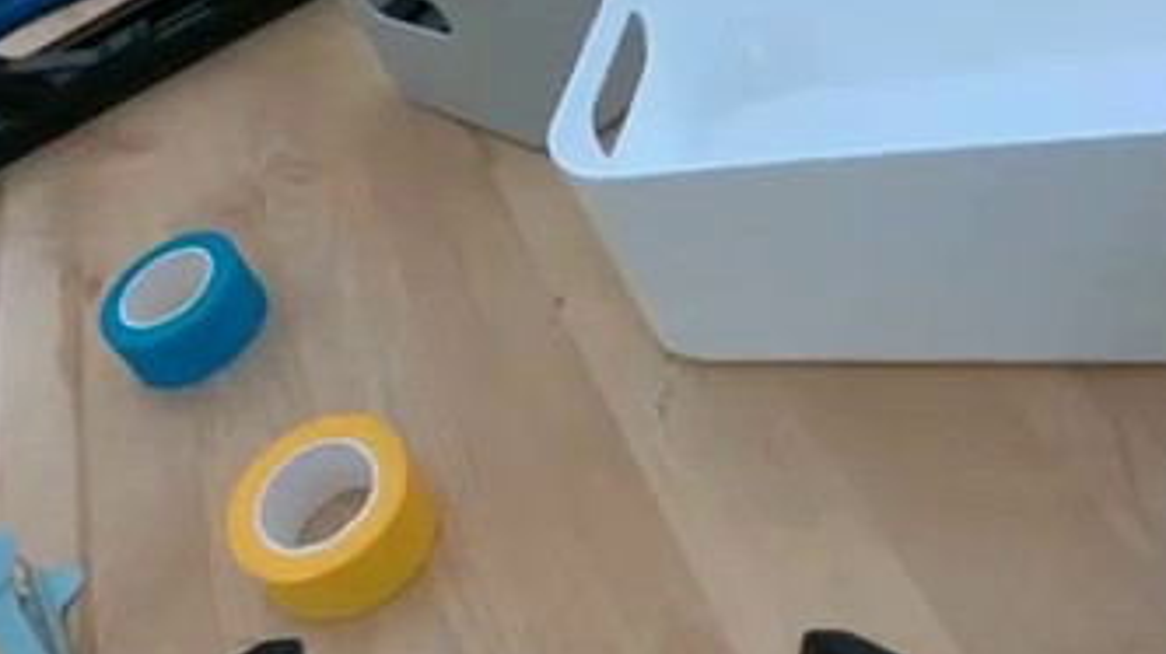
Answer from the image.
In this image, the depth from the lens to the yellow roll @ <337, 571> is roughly 33 centimeters.
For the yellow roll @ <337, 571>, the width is 6 centimeters.
